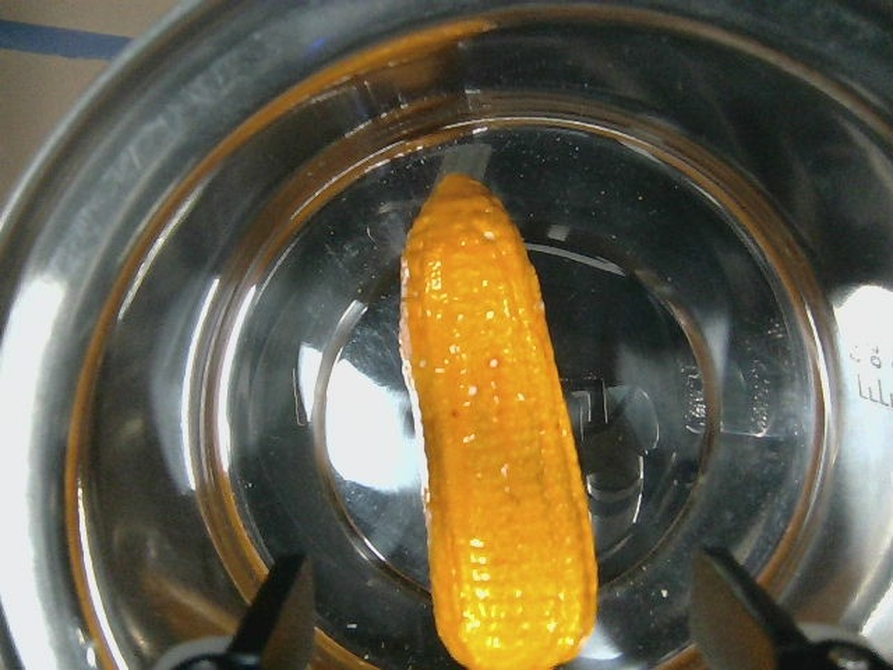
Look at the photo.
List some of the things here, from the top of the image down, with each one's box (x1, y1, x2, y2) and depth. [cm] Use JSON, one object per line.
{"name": "shiny metal bowl", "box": [0, 0, 893, 669], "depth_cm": 19.1}
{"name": "yellow corn cob", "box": [400, 174, 597, 670], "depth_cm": 16.8}

